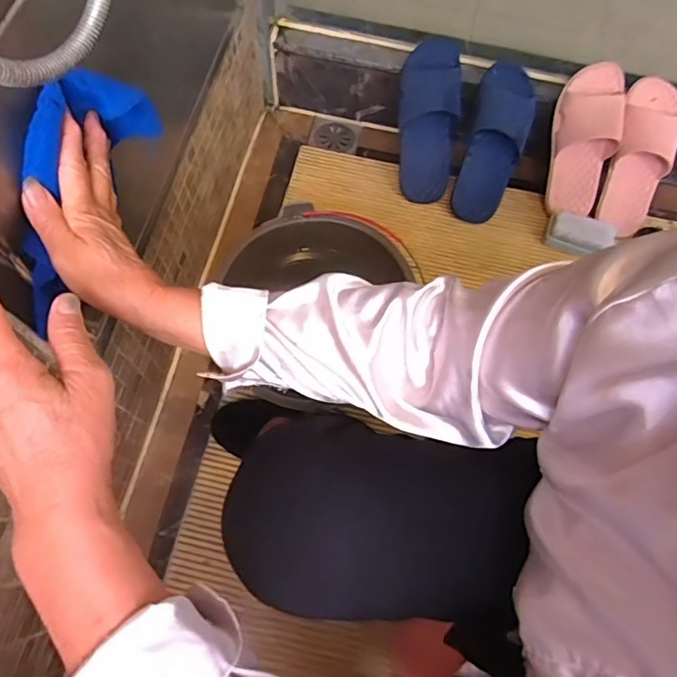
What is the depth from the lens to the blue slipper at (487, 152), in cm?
100.1
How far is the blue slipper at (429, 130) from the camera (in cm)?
100.7
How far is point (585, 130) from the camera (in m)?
0.929
